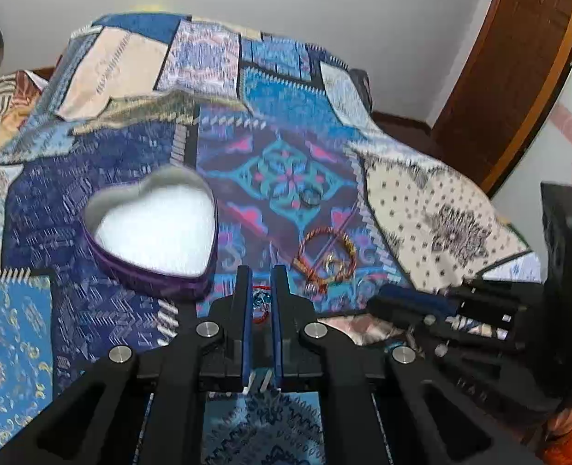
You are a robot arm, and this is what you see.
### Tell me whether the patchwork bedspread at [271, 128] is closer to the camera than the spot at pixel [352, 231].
No

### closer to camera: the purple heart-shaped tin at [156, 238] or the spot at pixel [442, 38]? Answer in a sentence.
Of the purple heart-shaped tin at [156, 238] and the spot at pixel [442, 38], the one in front from the camera's view is the purple heart-shaped tin at [156, 238].

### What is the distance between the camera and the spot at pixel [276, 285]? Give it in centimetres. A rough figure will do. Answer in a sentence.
The distance between the lens and the spot at pixel [276, 285] is 11 cm.

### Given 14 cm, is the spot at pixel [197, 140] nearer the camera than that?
No

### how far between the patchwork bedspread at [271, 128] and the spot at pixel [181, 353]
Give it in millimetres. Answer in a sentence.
A straight line from the patchwork bedspread at [271, 128] to the spot at pixel [181, 353] would be 303 mm long.

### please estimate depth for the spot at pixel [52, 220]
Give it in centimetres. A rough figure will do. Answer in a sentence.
The camera sees the spot at pixel [52, 220] at a depth of 18 cm.

